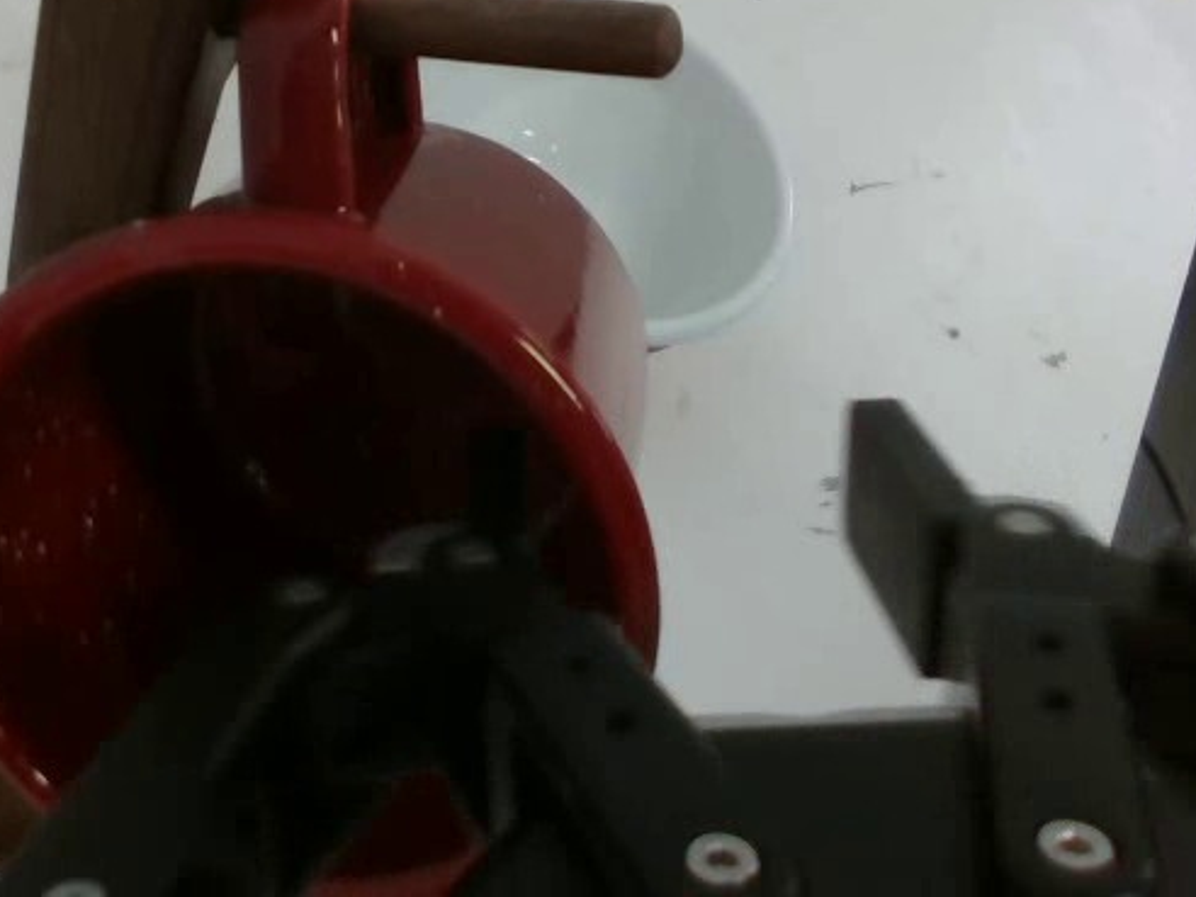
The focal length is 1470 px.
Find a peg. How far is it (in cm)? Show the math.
Position in the image: (514, 27)
Edge pixels: (354, 13), (681, 43)
Apparent size = √((681 - 354)² + (43 - 13)²) = 328 px
True size ≈ 4.1 cm
Distance from the camera = focal length × true size / apparent size = 1470 × 4.1 / 328 = 18.4 cm
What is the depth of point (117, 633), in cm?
21.7
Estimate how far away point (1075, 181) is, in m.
0.659
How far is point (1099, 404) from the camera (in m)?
0.599
